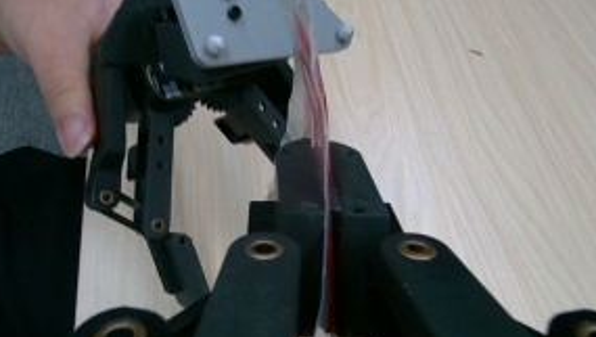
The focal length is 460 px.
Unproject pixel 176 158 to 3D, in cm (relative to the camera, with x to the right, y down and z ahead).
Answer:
(-9.8, -0.9, 36.1)

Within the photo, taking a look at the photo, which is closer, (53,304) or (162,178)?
(162,178)

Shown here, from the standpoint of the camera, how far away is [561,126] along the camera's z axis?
445 mm

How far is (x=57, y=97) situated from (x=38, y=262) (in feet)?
0.84

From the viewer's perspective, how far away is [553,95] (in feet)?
1.52

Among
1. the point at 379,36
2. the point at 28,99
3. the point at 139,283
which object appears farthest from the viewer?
the point at 28,99

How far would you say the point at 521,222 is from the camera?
38.5 cm

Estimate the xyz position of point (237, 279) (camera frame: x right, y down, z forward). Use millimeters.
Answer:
(-9, 16, 66)

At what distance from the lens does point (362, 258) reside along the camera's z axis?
81mm

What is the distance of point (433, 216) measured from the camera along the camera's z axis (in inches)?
14.75

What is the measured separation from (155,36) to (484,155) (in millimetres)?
336

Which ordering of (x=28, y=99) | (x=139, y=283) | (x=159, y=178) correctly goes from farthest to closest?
(x=28, y=99), (x=139, y=283), (x=159, y=178)

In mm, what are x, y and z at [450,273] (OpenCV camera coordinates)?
(22, 15, 69)

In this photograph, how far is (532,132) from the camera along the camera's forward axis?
1.429 ft

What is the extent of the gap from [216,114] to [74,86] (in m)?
0.21

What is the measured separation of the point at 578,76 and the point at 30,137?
3.439ft

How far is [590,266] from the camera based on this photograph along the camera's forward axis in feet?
1.23

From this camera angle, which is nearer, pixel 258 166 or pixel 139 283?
pixel 139 283

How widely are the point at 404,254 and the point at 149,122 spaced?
13.6 cm

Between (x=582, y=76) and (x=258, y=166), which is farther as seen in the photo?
(x=582, y=76)

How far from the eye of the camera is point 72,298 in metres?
0.38

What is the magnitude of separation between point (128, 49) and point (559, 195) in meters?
0.38

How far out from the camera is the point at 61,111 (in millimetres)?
177
